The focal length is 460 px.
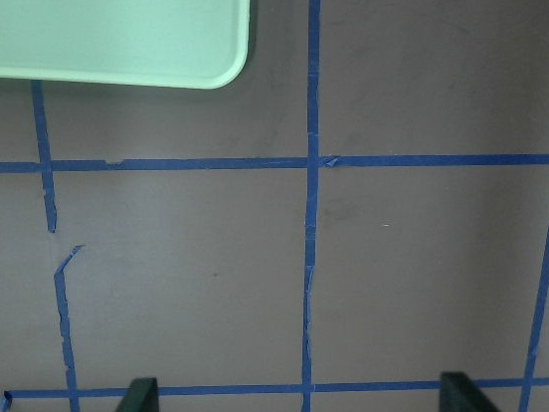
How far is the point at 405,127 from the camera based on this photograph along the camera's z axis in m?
0.429

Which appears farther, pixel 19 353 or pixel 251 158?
pixel 19 353

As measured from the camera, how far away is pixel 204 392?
481 millimetres

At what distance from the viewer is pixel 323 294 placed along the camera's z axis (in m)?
0.463

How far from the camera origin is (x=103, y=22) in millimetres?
391

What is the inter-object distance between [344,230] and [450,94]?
0.156 metres

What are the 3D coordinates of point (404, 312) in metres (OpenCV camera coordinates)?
(0.133, 0.109, 0.473)

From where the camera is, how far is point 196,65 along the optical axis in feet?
1.324

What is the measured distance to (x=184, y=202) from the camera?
0.433 meters

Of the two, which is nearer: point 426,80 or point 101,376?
point 426,80

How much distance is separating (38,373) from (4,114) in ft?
0.856

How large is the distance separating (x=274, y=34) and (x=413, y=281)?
0.887 feet

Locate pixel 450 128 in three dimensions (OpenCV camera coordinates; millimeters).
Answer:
(161, -71, 432)

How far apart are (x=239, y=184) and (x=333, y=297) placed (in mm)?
148

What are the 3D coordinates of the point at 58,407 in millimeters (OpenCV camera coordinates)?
(-229, 213, 474)

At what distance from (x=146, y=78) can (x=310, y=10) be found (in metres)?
0.152

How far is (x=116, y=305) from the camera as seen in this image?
45.2 centimetres

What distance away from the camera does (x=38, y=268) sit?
17.25 inches

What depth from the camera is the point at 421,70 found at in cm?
41.8

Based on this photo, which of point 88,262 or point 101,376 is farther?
point 101,376

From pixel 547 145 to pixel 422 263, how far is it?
159 mm
